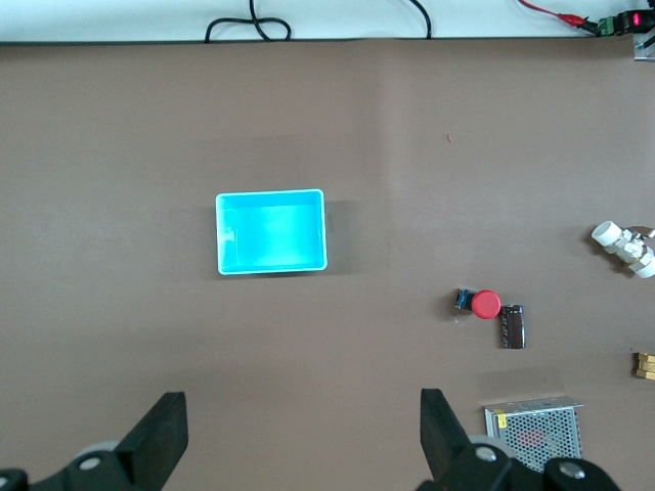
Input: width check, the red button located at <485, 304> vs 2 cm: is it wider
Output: yes
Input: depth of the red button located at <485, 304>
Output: 514 mm
